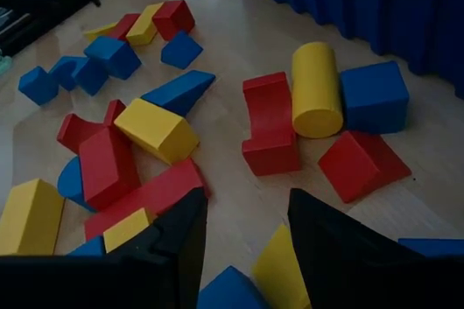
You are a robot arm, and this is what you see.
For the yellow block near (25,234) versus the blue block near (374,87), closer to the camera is the blue block.
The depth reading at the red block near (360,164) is 5.9 inches.
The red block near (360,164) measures 1.5 inches across.
